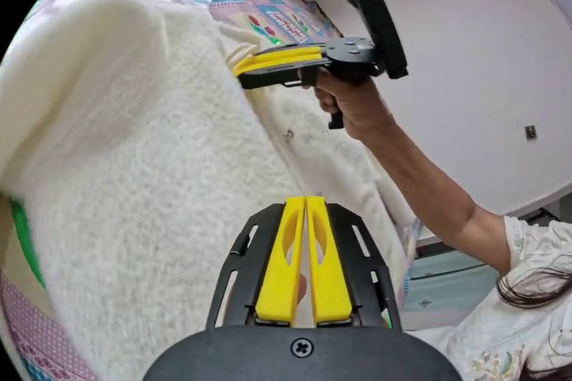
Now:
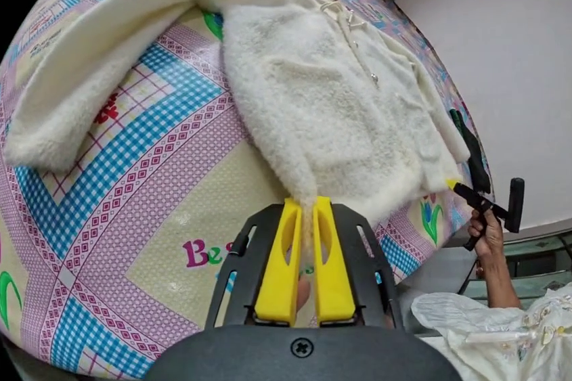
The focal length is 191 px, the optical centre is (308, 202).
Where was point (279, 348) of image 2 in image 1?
on the gripper
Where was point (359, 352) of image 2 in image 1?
on the gripper
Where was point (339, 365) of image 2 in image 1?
on the gripper
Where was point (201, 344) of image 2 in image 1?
on the gripper
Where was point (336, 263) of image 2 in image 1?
moved
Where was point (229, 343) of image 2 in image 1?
on the gripper
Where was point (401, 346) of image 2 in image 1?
on the gripper
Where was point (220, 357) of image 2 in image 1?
on the gripper
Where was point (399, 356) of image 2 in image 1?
on the gripper
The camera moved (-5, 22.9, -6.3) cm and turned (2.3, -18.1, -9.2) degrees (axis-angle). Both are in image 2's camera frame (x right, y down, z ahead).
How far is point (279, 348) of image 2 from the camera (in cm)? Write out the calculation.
Same point in image 1: it moves with the camera, so can't triangulate
Depth: about 4.6 cm
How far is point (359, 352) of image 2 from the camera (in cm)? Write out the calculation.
Same point in image 1: it moves with the camera, so can't triangulate
Depth: about 4.4 cm
